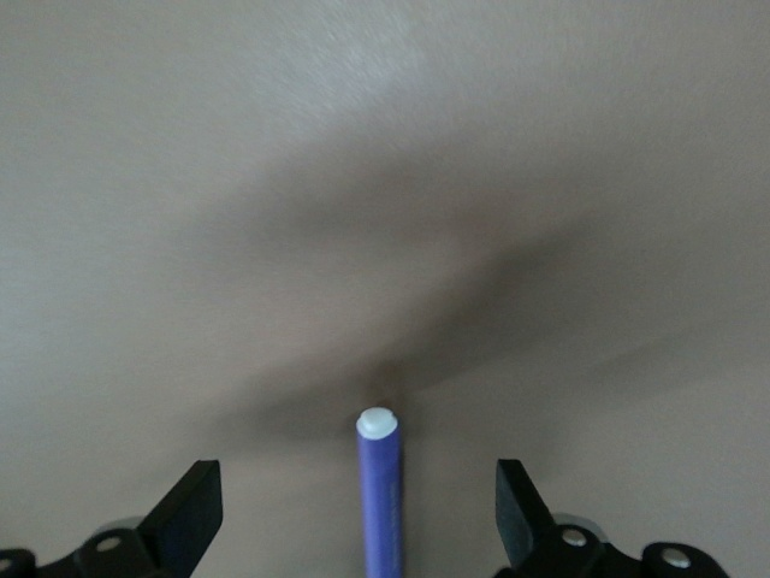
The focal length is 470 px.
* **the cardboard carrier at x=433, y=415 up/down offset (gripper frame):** cardboard carrier not found
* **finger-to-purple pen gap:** 1.3 in
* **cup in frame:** no
